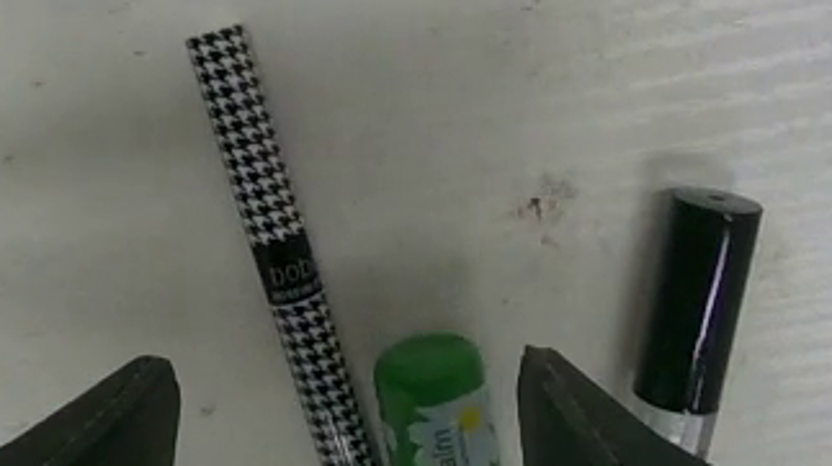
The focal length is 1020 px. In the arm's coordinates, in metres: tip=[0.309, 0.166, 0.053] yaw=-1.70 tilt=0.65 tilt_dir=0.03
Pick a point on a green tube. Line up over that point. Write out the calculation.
Green tube: at (431, 377)
Going straight down, the gripper lands at: (370, 319)
Error right in the picture: about 0.011 m
Error up in the picture: about -0.005 m
Picture right, in the arm's axes = (cos(yaw), sin(yaw)) = (cos(-1.70), sin(-1.70)) = (-0.129, -0.992)
Picture up, in the arm's axes = (-sin(yaw), cos(yaw)) = (0.992, -0.129)
Move = error right * picture right + error up * picture up = 0.011 * (-0.129, -0.992) + (-0.005) * (0.992, -0.129) = (-0.006, -0.010) m
New position = tip + move = (0.309, 0.166) + (-0.006, -0.010) = (0.303, 0.156) m
Length of the move = sqrt((-0.006)^2 + (-0.010)^2) = 0.012 m
Lined up to begin with (within 0.02 m)? 0.012 < 0.02, so yes
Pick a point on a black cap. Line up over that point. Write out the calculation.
Black cap: at (704, 251)
Going straight down, the gripper lands at: (370, 319)
Error right in the picture: about 0.052 m
Error up in the picture: about 0.016 m
Picture right, in the arm's axes = (cos(yaw), sin(yaw)) = (cos(-1.70), sin(-1.70)) = (-0.129, -0.992)
Picture up, in the arm's axes = (-sin(yaw), cos(yaw)) = (0.992, -0.129)
Move = error right * picture right + error up * picture up = 0.052 * (-0.129, -0.992) + 0.016 * (0.992, -0.129) = (0.009, -0.054) m
New position = tip + move = (0.309, 0.166) + (0.009, -0.054) = (0.318, 0.112) m
Length of the move = sqrt(0.009^2 + (-0.054)^2) = 0.055 m
Lined up to begin with (within 0.02 m)? 0.055 >= 0.02, so no
